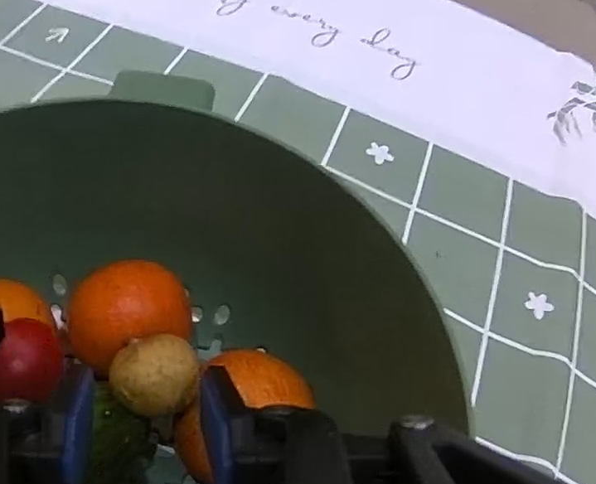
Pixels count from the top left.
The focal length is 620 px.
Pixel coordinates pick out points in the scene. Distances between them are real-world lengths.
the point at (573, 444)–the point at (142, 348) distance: 19 cm.
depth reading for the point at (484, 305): 27 cm.
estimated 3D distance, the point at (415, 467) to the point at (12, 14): 35 cm.
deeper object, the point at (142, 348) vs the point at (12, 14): The point at (12, 14).
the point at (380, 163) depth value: 30 cm.
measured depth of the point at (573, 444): 24 cm.
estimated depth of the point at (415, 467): 8 cm.
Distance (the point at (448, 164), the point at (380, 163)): 4 cm.
